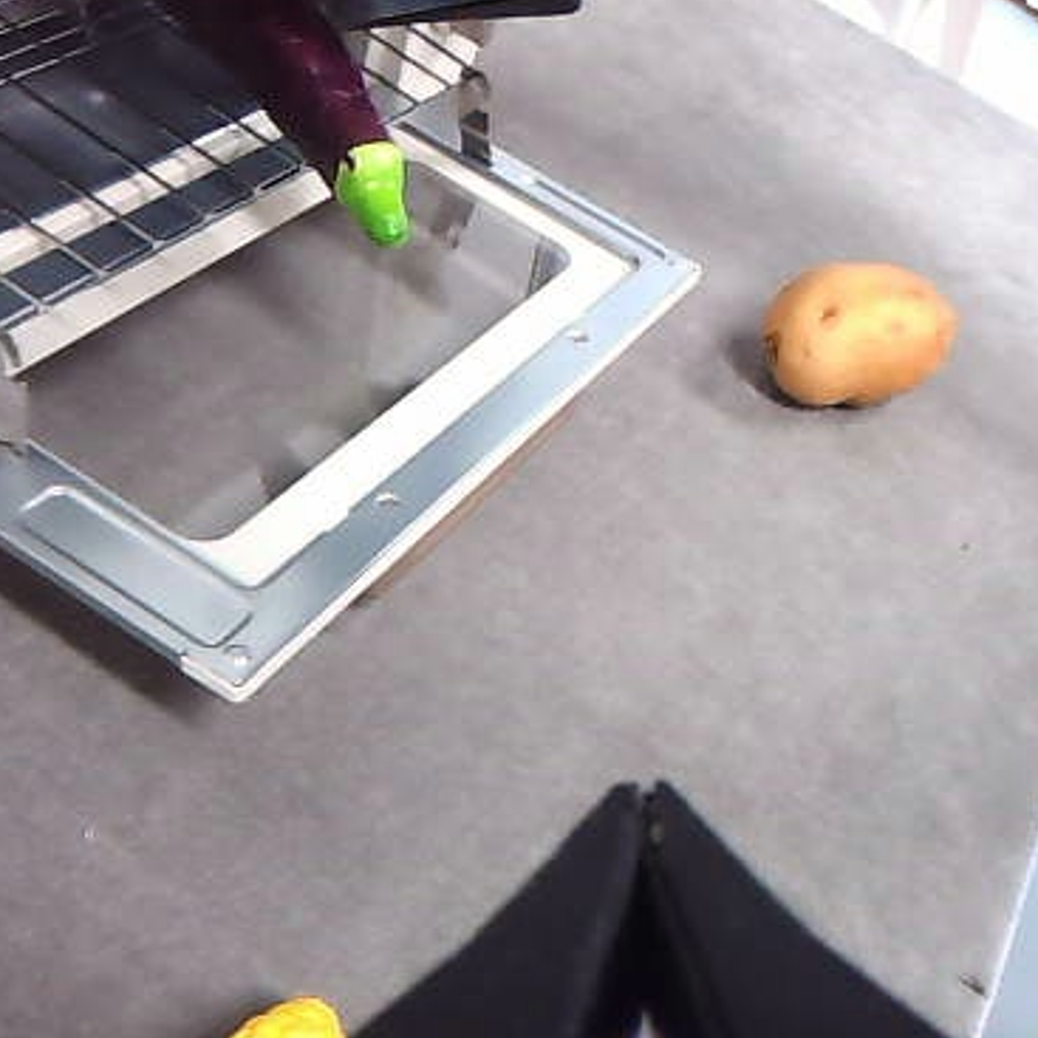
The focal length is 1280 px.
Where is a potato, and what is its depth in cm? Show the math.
Pixel: (858, 335)
Edges: (762, 333), (954, 333)
Span in pixels = 954 - 762 = 192 px
Actual span: about 8.7 cm
Distance = focal length * actual span / span in pixels = 1280 * 8.7 / 192 = 58.0 cm
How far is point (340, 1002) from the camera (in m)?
0.35
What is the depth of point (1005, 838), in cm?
46.2
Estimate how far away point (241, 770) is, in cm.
38.2
